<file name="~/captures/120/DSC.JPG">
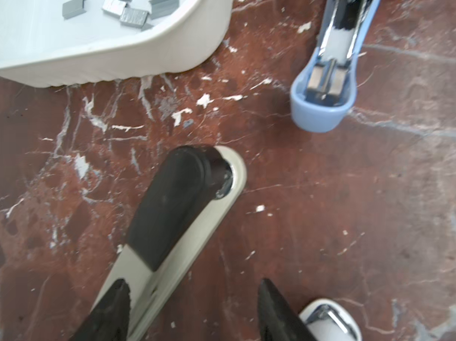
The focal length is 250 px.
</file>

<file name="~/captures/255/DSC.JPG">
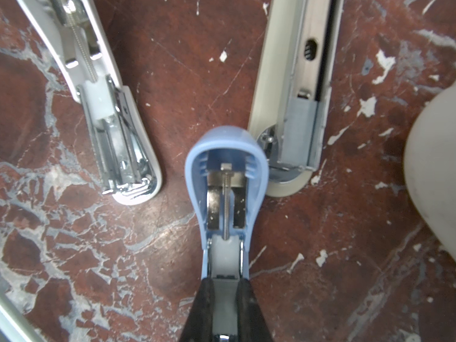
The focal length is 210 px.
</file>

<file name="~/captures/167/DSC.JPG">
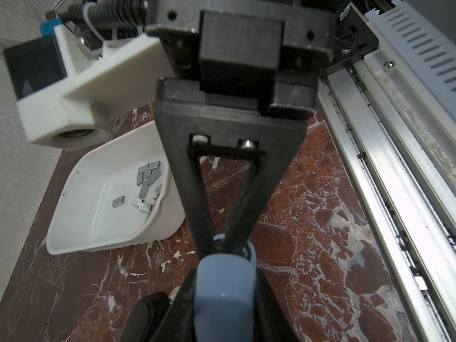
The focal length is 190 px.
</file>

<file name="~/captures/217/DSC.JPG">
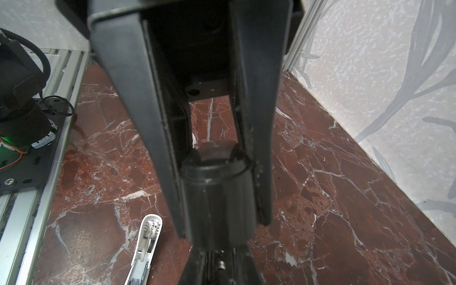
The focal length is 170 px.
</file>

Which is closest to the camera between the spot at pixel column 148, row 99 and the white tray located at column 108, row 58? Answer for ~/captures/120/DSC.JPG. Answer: the white tray located at column 108, row 58
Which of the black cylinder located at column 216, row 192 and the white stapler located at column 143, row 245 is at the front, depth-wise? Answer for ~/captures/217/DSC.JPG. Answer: the black cylinder
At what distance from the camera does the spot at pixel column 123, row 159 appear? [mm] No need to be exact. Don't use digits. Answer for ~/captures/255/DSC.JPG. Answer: ninety-eight millimetres
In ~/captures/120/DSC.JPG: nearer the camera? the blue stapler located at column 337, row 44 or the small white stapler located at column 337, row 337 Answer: the small white stapler
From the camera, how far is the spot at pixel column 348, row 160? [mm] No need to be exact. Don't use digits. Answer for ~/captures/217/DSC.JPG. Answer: four hundred sixty-five millimetres
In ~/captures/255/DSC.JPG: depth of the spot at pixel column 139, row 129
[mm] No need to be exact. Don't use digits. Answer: one hundred eight millimetres
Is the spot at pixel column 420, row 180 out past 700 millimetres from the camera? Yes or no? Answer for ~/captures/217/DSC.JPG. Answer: no
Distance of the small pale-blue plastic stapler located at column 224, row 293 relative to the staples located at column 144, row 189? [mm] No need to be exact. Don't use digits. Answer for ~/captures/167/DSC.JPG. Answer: two hundred ninety-three millimetres
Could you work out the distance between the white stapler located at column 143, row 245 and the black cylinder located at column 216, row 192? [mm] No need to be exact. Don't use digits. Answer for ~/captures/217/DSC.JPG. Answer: two hundred thirty-five millimetres
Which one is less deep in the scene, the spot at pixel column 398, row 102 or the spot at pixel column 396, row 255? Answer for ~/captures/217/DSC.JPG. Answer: the spot at pixel column 396, row 255
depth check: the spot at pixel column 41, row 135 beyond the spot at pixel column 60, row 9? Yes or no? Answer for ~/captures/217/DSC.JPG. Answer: yes
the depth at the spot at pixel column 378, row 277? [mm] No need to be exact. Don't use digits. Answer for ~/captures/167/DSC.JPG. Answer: one hundred fifty-seven millimetres
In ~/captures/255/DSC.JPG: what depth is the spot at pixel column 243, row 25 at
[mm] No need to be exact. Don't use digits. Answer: one hundred thirteen millimetres
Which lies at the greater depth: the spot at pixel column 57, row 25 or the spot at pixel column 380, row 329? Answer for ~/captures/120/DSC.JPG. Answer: the spot at pixel column 57, row 25
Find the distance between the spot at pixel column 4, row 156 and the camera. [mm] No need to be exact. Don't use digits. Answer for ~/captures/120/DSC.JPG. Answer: two hundred thirty-six millimetres
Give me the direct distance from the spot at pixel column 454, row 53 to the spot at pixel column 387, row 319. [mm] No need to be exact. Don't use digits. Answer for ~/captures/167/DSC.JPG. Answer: two hundred forty-six millimetres
